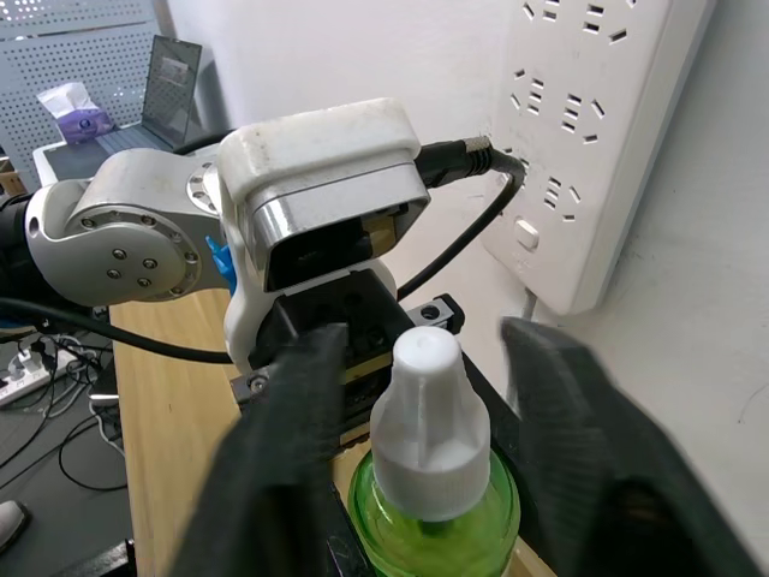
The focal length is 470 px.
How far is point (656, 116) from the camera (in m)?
0.19
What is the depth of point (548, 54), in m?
0.21
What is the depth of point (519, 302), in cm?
33.7
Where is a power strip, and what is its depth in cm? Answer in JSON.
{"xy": [33, 379], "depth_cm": 118.0}
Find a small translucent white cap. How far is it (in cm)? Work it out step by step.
Pixel: (430, 429)
Endpoints: (370, 424), (489, 424)
Apparent span = 489 - 370 = 119 px
Physical span ~ 2.5 cm
Distance from the camera = focal length * physical span / apparent span = 470 * 2.5 / 119 = 9.9 cm
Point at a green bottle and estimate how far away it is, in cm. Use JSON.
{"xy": [434, 481], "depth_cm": 9.3}
